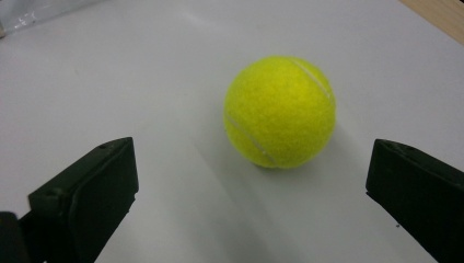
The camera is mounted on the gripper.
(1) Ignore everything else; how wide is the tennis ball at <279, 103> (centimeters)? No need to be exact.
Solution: 6
